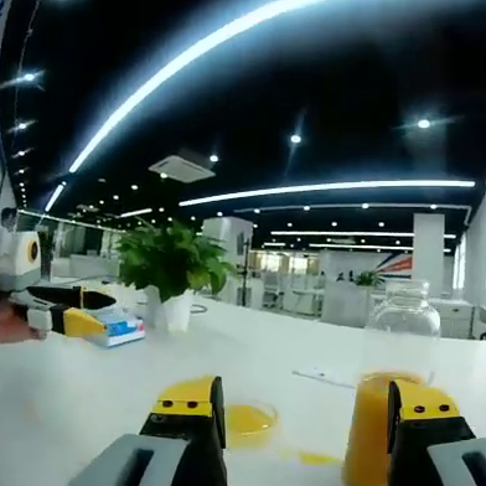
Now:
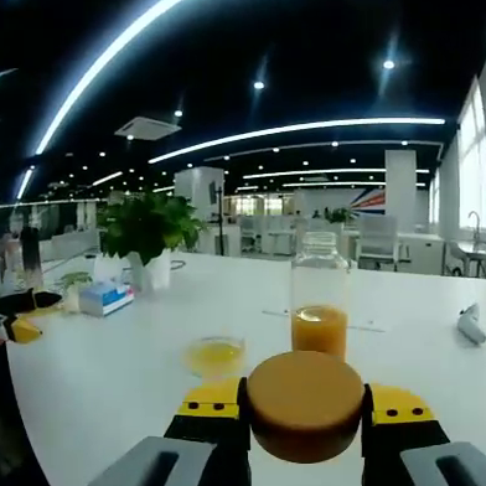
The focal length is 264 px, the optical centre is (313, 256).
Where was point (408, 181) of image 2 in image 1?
[435, 246]
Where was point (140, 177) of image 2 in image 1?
[169, 218]
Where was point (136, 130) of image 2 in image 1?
[171, 169]
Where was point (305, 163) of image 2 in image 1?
[334, 223]
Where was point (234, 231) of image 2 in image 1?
[258, 285]
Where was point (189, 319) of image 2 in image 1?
[206, 370]
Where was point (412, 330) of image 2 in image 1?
[464, 398]
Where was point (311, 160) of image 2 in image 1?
[340, 221]
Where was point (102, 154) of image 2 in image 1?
[134, 187]
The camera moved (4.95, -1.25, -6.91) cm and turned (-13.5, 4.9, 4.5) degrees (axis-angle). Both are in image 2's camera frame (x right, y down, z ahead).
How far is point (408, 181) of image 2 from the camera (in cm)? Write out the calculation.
In image 1: (435, 246)
Lens distortion: too large to triangulate
Depth ≈ 498.1 cm
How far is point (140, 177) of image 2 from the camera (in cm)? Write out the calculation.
In image 1: (169, 218)
Lens distortion: too large to triangulate
Depth ≈ 523.7 cm
